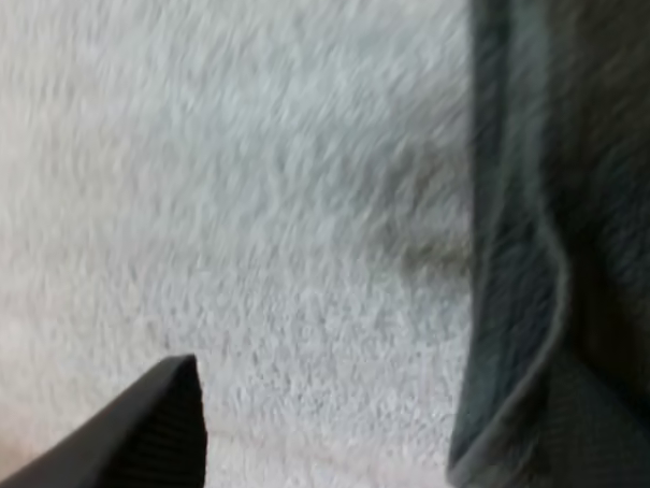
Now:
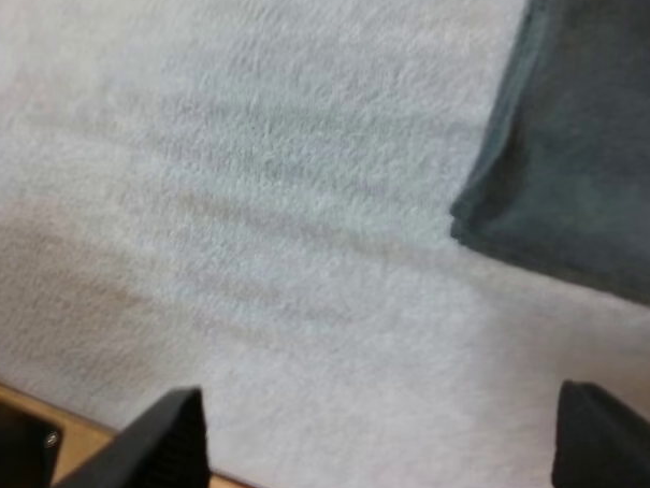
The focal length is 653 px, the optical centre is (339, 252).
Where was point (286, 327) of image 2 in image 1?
out of view
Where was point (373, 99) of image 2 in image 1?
[241, 243]
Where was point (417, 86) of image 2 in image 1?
[306, 213]
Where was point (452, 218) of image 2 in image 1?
[448, 472]
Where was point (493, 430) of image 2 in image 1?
out of view
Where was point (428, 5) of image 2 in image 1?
[273, 42]
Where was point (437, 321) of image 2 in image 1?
out of view
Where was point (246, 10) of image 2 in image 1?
out of view
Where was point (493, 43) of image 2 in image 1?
[423, 106]
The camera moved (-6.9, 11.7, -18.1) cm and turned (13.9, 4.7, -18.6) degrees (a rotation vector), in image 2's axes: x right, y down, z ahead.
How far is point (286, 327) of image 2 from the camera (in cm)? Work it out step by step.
Same point in image 1: out of view, so can't triangulate
Depth ≈ 36.8 cm
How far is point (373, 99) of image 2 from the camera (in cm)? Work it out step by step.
Same point in image 1: (241, 243)
Lens distortion: small
Without the rotation = (241, 243) rotated by (-13.9, -4.7, 18.6) degrees = (166, 361)
Shift in y = 361 − 99 = 262 px
Pixels from centre = 361 − 252 = 109 px
Depth = (focal length × move down − pixels from centre × move ahead) ÷ shift = (653 × 11.7 − 109 × (-18.1)) ÷ 262 = (7640.1 − (-1972.9)) ÷ 262 = 9613 ÷ 262 = 36.7 cm
